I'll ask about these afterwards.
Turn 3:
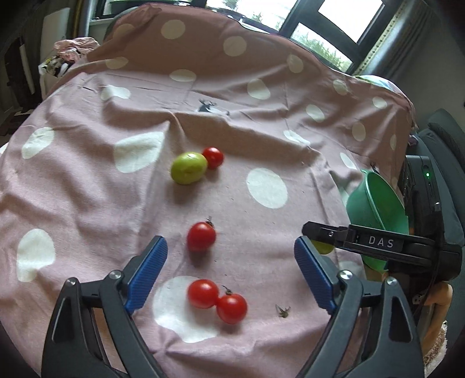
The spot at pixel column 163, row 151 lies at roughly 20 centimeters from the camera.
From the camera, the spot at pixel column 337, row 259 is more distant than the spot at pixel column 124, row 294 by 14 centimeters.
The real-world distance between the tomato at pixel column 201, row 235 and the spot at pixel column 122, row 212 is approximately 8 centimeters.
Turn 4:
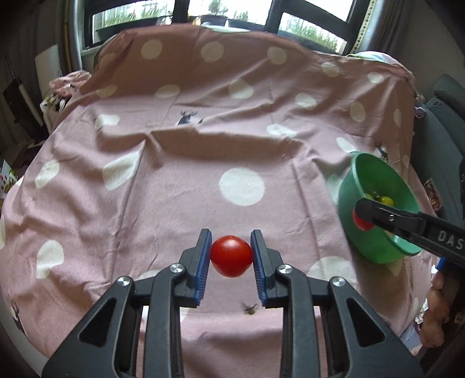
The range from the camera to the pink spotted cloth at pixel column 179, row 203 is 23 centimeters.
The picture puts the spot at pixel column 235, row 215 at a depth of 23 centimeters.
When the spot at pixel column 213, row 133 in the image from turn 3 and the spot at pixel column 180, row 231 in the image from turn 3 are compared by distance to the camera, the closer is the spot at pixel column 180, row 231 in the image from turn 3.
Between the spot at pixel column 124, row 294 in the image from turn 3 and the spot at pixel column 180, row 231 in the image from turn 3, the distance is 11 centimeters.
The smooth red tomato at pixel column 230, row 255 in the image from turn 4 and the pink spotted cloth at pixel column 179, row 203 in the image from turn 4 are 14 centimeters apart.
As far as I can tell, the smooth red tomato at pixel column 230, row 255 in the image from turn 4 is 11 centimeters from the camera.
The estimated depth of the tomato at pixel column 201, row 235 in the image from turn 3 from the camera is 16 centimeters.
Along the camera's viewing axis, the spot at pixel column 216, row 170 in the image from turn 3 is 24 centimeters out.
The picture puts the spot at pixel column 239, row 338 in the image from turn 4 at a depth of 12 centimeters.
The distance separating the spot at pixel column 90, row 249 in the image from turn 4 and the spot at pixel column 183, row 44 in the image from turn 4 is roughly 55 centimeters.
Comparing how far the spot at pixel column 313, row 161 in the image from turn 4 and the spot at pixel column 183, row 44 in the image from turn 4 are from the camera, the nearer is the spot at pixel column 313, row 161 in the image from turn 4.
